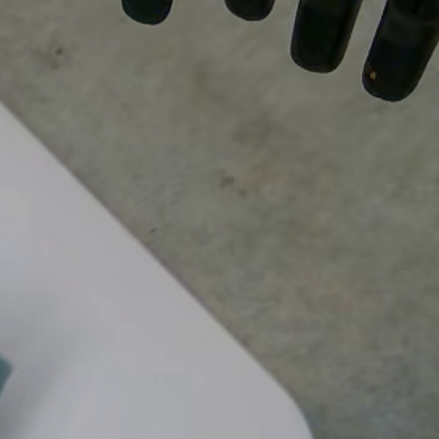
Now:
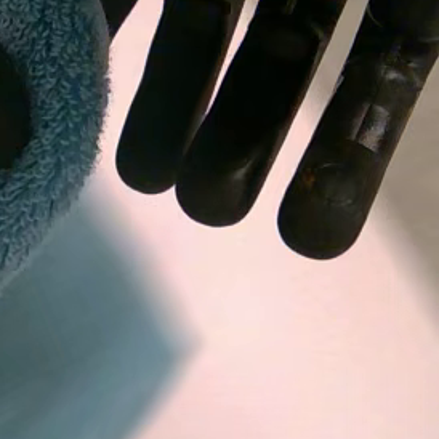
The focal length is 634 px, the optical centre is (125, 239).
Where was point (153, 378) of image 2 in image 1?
out of view
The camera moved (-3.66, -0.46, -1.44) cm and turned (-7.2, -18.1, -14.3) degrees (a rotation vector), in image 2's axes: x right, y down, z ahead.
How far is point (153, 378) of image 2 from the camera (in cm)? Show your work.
Same point in image 1: out of view, so can't triangulate
Depth ≈ 28.9 cm
